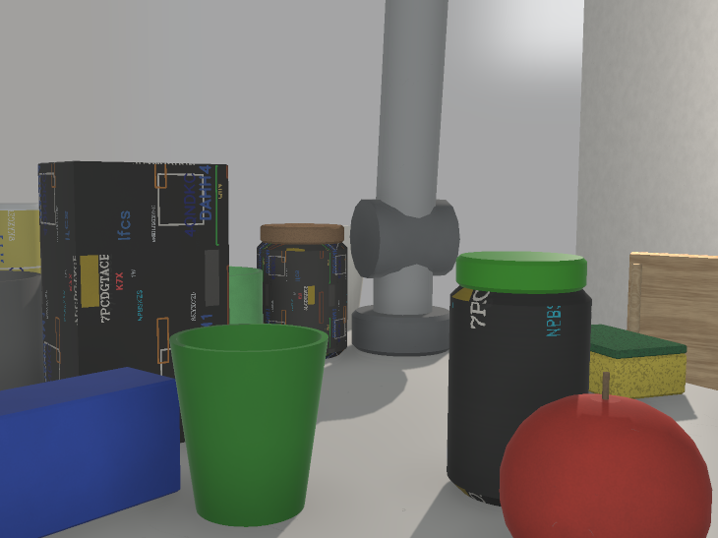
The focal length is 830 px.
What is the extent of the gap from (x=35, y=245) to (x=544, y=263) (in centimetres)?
47.7

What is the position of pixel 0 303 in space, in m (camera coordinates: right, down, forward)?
(-0.251, 0.024, 0.576)

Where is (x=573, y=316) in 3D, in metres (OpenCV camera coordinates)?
(0.099, 0.022, 0.382)

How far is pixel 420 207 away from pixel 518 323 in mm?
371

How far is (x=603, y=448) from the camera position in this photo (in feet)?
0.94

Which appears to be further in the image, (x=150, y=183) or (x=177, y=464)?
(x=150, y=183)

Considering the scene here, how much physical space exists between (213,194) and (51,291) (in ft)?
0.36

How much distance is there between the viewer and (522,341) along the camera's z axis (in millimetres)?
377

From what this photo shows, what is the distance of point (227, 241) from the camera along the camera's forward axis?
0.49 meters

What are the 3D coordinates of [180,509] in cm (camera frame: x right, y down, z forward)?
(-8.3, 11.2, 38.5)

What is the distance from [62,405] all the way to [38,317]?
0.28m

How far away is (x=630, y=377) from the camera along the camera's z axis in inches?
23.24

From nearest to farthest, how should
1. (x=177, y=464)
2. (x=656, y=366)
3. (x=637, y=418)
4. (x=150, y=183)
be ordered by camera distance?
1. (x=637, y=418)
2. (x=177, y=464)
3. (x=150, y=183)
4. (x=656, y=366)

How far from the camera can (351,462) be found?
45.3 cm

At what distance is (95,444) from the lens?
36.8 centimetres

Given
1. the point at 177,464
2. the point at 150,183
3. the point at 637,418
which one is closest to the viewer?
the point at 637,418

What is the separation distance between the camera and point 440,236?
2.438ft

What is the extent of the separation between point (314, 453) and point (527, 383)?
0.14m

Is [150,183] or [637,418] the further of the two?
[150,183]

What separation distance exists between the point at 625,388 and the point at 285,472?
1.028 feet

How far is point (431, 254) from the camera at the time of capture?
74.4 centimetres

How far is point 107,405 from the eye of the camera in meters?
0.37
